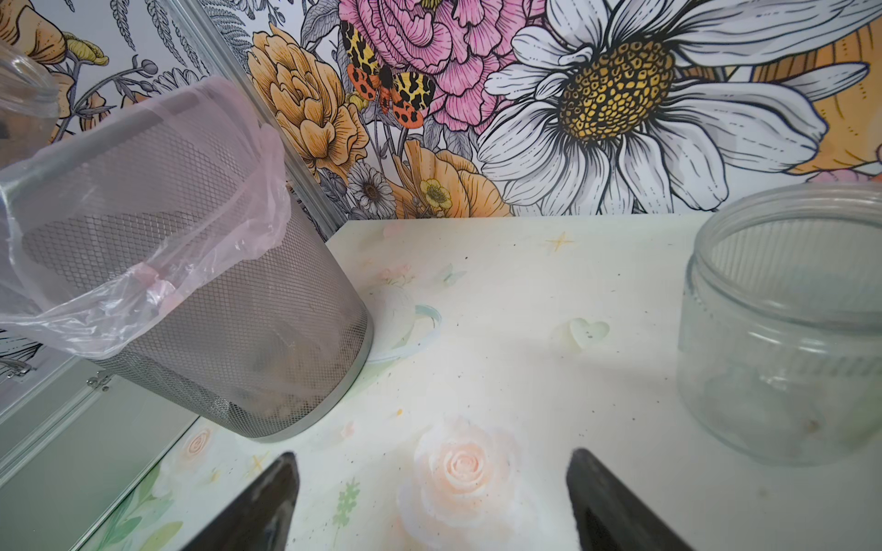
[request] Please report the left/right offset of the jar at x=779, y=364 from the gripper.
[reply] 14 cm right
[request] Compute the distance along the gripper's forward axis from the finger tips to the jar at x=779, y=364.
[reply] around 4 cm
